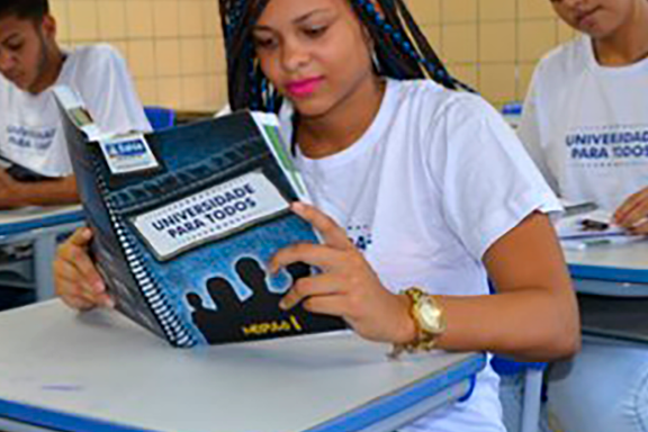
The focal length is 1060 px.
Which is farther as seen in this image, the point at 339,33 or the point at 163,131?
the point at 339,33

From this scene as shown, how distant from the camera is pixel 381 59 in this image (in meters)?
1.42

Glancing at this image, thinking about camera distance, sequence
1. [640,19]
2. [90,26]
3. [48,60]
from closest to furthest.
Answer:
[640,19]
[48,60]
[90,26]

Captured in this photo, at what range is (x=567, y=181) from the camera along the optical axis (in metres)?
2.25

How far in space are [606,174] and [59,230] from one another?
3.81 ft

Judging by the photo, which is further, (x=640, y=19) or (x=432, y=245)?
(x=640, y=19)

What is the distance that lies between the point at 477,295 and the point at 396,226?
16 cm

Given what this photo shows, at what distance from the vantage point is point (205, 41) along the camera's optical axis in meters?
6.18

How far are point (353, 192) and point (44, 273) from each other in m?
1.09

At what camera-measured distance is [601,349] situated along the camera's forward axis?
185 centimetres

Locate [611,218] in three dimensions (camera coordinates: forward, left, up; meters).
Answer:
(1.88, -0.51, -0.01)

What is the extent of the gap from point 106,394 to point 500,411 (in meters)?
0.54

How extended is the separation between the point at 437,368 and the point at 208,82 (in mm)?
5298

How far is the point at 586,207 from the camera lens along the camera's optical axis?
2.05 metres

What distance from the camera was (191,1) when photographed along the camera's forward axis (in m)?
6.04

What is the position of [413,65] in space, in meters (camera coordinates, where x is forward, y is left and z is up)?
(1.42, -0.12, 0.20)

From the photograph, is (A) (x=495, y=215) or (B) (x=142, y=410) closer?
(B) (x=142, y=410)

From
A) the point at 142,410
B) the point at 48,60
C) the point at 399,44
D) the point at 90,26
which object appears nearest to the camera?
the point at 142,410

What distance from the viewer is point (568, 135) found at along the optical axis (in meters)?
2.25

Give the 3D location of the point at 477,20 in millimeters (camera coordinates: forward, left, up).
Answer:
(5488, -789, 1003)

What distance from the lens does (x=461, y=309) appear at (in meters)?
1.13

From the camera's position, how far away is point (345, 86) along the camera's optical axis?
137cm

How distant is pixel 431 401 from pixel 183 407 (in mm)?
248
